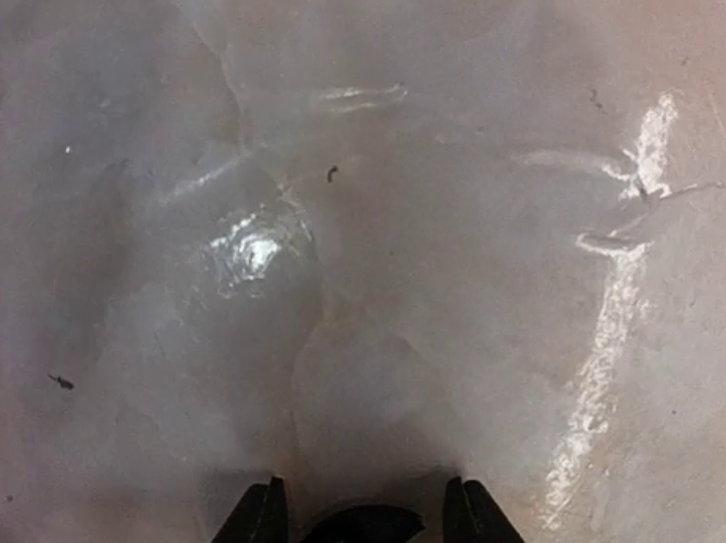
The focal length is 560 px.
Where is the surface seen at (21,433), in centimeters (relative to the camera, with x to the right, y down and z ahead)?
(-7.1, 3.5, 9.8)

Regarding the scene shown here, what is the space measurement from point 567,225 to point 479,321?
0.074 ft

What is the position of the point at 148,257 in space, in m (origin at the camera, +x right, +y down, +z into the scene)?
(-0.037, -0.002, 0.093)

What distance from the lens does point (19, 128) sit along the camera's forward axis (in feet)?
0.293

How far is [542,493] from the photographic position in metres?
0.099

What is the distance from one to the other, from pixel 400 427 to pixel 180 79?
0.072 m

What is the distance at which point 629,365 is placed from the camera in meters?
0.095

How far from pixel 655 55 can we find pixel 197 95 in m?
0.083

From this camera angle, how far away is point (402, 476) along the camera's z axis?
9.8 centimetres

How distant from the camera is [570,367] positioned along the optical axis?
9.5 cm

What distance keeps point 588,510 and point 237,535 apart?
0.226ft

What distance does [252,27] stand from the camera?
3.41 inches

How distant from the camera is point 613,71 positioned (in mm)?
87

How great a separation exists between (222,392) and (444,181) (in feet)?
0.175

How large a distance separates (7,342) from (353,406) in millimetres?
70

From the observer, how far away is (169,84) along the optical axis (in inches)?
3.47

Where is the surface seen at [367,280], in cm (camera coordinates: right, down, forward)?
(0.1, 0.2, 9.3)

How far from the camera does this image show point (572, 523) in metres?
0.100
